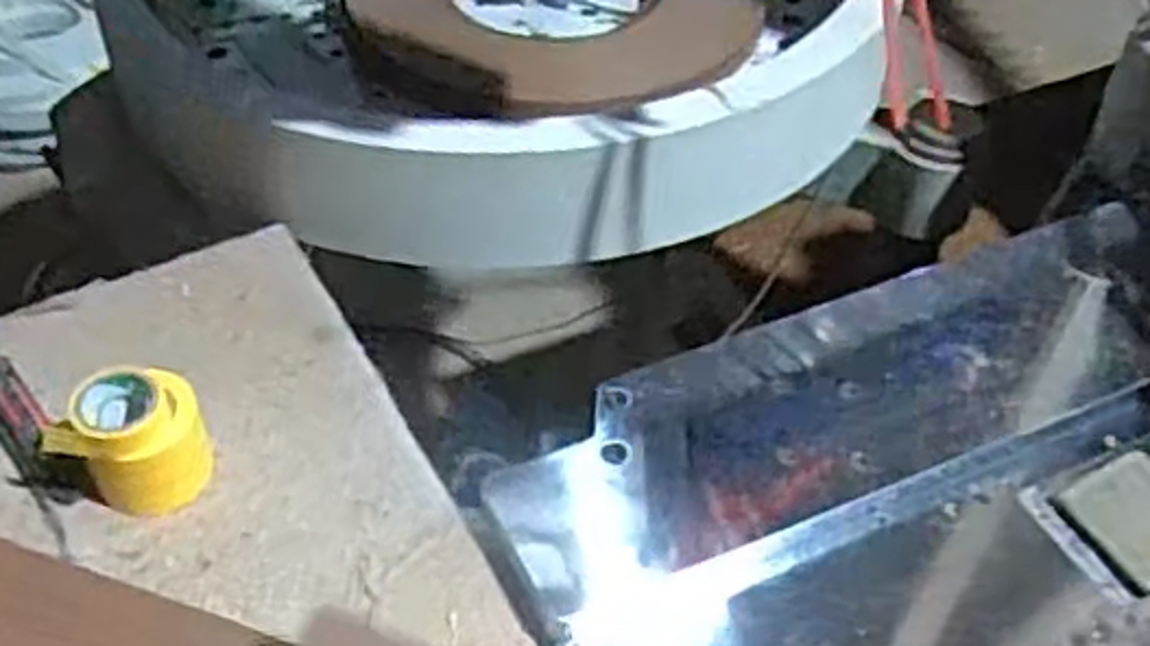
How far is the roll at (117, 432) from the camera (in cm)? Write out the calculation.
Opposite edges: (41, 442), (212, 441)
Real span ≈ 9.6 cm
Span in pixels = √((212 - 41)² + (442 - 441)²) = 171 px
Focal length ≈ 1260 px
Depth = focal length · real span / span in pixels = 1260 · 9.6 / 171 = 70.7 cm
